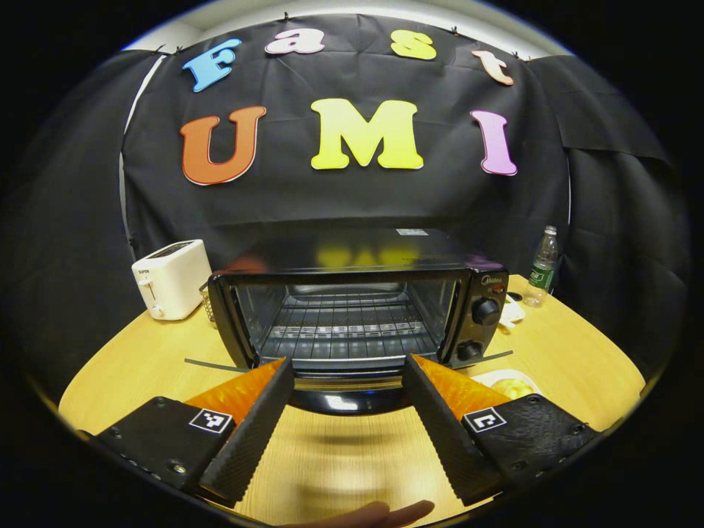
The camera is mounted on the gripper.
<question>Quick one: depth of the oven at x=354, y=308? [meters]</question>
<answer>About 0.393 meters from the camera.</answer>
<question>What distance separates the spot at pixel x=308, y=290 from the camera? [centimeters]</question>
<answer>Looks like 43.2 centimeters.</answer>
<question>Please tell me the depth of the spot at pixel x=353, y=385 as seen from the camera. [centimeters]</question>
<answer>Depth: 27.1 centimeters.</answer>
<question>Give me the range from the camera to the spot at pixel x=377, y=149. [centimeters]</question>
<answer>I'd say 58.2 centimeters.</answer>
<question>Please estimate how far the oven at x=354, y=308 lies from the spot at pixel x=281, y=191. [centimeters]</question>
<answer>Best guess: 42.2 centimeters.</answer>
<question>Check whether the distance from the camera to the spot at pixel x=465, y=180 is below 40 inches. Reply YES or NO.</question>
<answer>YES</answer>
